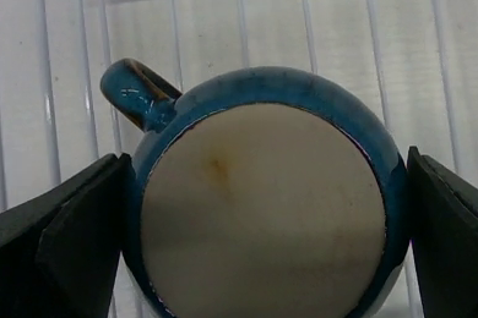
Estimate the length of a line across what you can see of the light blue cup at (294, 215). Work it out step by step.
True size ≈ 7.4 cm
Edge pixels: (128, 206), (408, 222)
Size in pixels = √((408 − 128)² + (222 − 206)²) = 280 px
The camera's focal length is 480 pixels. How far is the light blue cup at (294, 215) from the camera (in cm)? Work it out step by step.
Depth = focal length × true size ÷ size in pixels = 480 × 7.4 ÷ 280 = 12.7 cm
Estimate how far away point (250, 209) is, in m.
0.123
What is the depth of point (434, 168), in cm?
13.4
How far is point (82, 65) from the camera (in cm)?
23.4
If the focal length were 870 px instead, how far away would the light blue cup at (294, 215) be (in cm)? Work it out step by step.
Depth = focal length × true size ÷ size in pixels = 870 × 7.4 ÷ 280 = 23.0 cm
